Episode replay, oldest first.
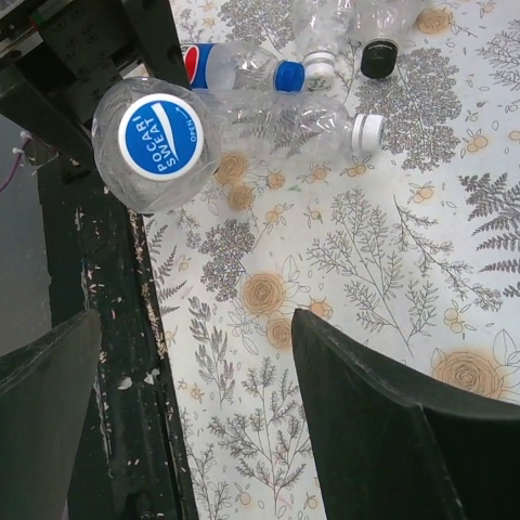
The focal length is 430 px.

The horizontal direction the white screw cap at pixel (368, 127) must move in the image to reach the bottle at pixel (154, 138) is left.
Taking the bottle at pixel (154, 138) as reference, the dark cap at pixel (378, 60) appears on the right side in the photo.
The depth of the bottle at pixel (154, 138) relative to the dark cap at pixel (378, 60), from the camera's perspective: closer.
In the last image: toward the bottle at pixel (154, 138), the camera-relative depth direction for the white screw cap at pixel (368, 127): closer
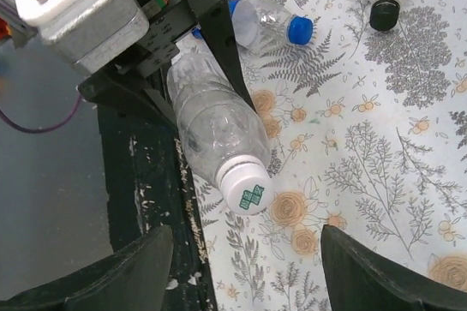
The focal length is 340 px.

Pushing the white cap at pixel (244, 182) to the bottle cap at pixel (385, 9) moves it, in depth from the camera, farther
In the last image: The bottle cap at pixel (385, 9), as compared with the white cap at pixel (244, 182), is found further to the right in the image.
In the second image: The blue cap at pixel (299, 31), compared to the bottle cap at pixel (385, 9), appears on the left side in the image.
